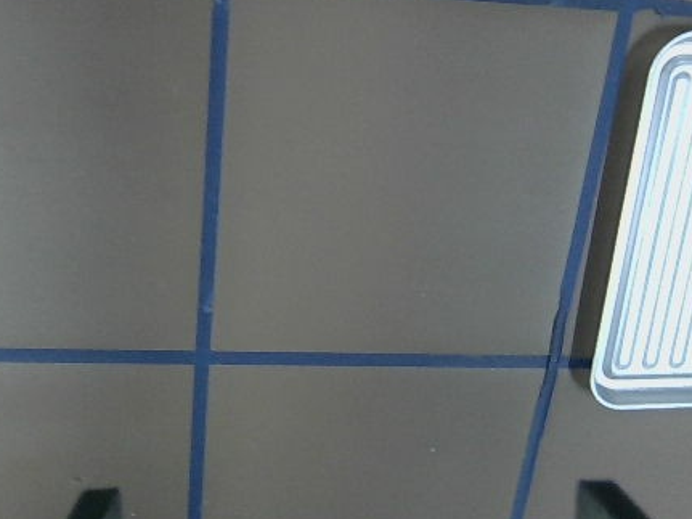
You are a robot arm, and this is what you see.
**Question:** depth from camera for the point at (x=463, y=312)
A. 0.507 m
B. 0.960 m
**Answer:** A

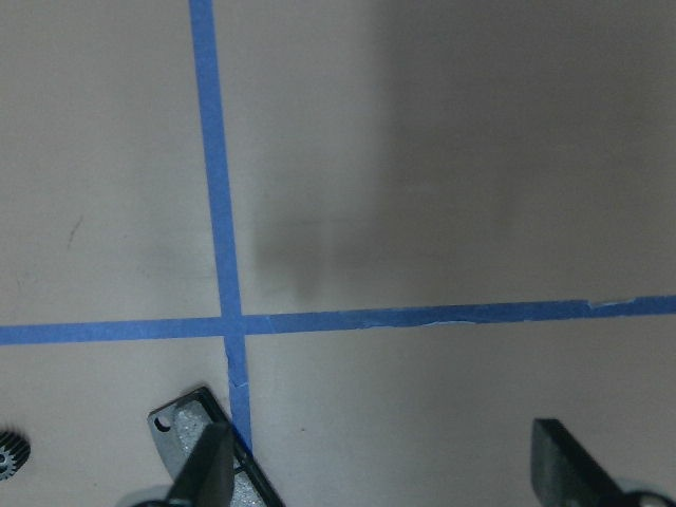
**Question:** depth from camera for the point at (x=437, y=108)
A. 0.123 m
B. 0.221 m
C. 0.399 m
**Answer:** B

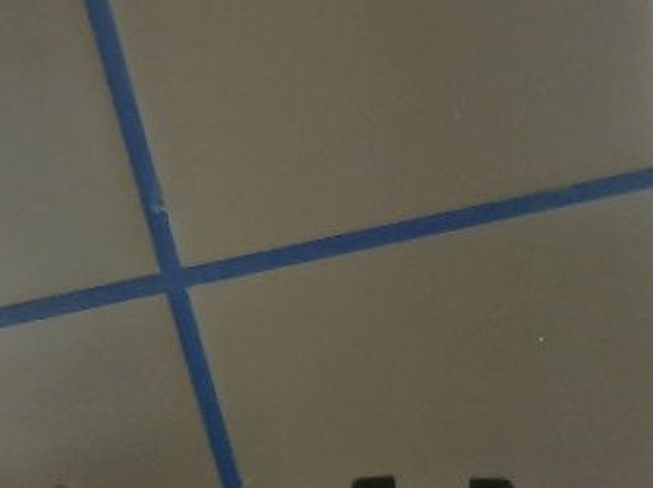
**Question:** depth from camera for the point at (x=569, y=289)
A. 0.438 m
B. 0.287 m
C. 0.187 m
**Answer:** A

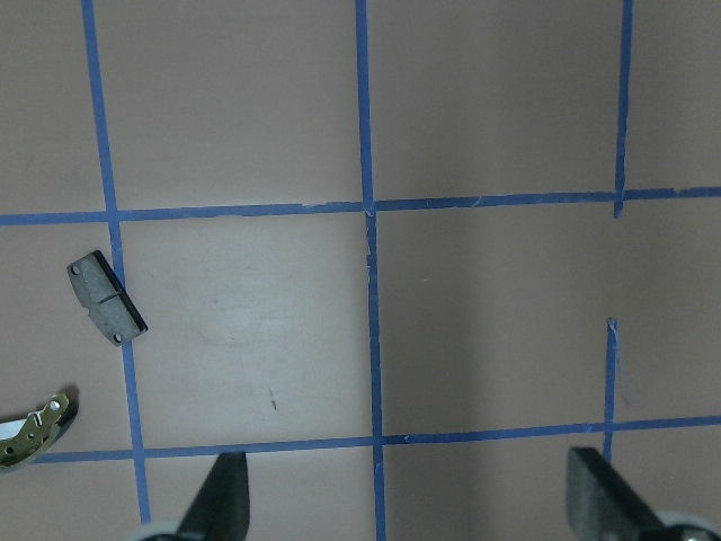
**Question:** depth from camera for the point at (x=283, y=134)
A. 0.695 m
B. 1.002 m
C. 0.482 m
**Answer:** C

